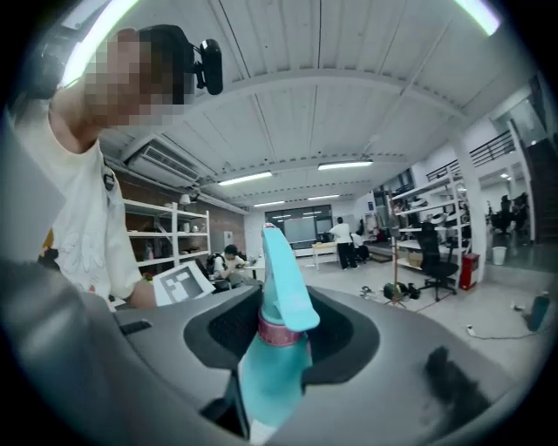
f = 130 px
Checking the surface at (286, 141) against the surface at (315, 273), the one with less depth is the surface at (286, 141).
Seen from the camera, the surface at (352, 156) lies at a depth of 9.7 feet.
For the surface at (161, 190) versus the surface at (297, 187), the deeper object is the surface at (297, 187).
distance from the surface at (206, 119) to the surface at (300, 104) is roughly 4.7 feet
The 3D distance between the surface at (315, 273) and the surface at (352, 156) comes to 11.8 feet.
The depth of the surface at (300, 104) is 4.9 feet.
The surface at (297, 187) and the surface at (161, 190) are 14.6 feet apart.
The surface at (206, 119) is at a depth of 5.0 feet.
